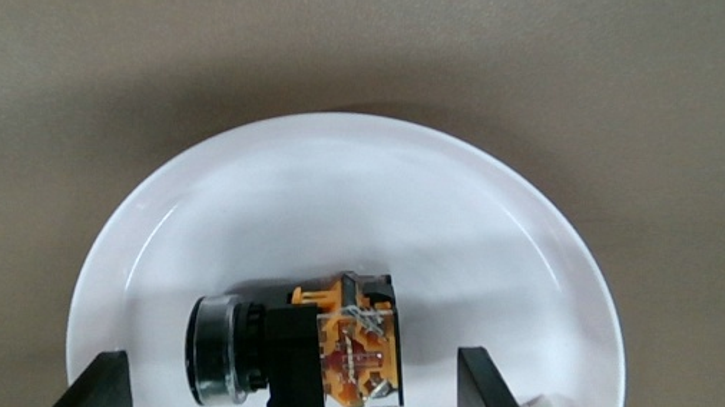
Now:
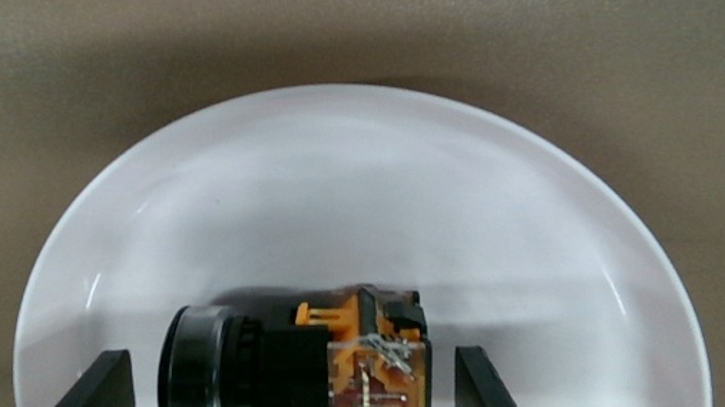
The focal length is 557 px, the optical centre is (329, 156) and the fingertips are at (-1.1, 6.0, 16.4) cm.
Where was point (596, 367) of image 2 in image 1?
[537, 326]
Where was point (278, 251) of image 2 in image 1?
[276, 247]
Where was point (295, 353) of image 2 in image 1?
[292, 326]
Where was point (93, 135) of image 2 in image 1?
[122, 163]
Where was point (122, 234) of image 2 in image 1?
[149, 242]
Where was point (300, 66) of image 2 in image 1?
[286, 99]
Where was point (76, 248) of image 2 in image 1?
[113, 256]
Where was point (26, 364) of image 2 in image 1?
[76, 345]
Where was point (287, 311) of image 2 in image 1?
[284, 295]
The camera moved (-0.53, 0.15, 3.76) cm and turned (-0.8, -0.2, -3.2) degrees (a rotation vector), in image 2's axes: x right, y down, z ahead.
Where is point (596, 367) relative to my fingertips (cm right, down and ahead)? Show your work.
Match in image 1: (537, 326)
Lens distortion: small
With the camera's turn undone = (537, 326) rotated by (0.8, 0.2, 3.2) degrees = (529, 329)
Disparity in x = 529 − 596 = -67 px
Pixels from centre = 529 − 329 = 200 px
Depth = (focal length × move right − pixels from centre × move ahead) ÷ disparity = (557 × (-0.53) − 200 × 3.76) ÷ (-67) = (-295.21 − 752) ÷ (-67) = -1047.21 ÷ (-67) = 15.6 cm
Right of the camera = (x − centre x) × depth ÷ focal length = (596 − 329) × 15.6 ÷ 557 = 7.5 cm
Down from the camera = (y − centre y) × depth ÷ focal length = (367 − 156) × 15.6 ÷ 557 = 5.9 cm
Offset = (right, down, depth) − fingertips = (7.5, 5.9, 15.6) − (-1.1, 6.0, 16.4) = (8.6, -0.1, -0.8) cm
Is that point where the fingertips would close? no
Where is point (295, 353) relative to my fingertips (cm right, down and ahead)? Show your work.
Match in image 1: (292, 326)
Lens distortion: small
With the camera's turn undone = (292, 326) rotated by (0.8, 0.2, 3.2) degrees = (285, 315)
Disparity in y = 315 − 353 = -38 px
Pixels from centre = 315 − 156 = 159 px
Depth = (focal length × move down − pixels from centre × move ahead) ÷ disparity = (557 × 0.15 − 159 × 3.76) ÷ (-38) = (83.55 − 597.84) ÷ (-38) = -514.29 ÷ (-38) = 13.5 cm
Right of the camera = (x − centre x) × depth ÷ focal length = (295 − 329) × 13.5 ÷ 557 = -0.8 cm
Down from the camera = (y − centre y) × depth ÷ focal length = (353 − 156) × 13.5 ÷ 557 = 4.8 cm
Offset = (right, down, depth) − fingertips = (-0.8, 4.8, 13.5) − (-1.1, 6.0, 16.4) = (0.3, -1.2, -2.9) cm
Is that point where the fingertips would close? maybe
